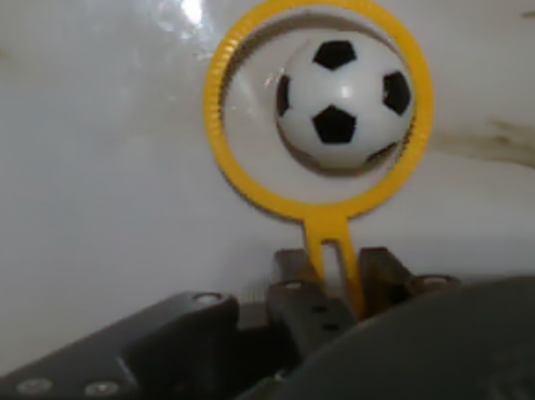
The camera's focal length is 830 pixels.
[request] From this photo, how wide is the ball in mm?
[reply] about 34 mm
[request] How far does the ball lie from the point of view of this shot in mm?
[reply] about 203 mm
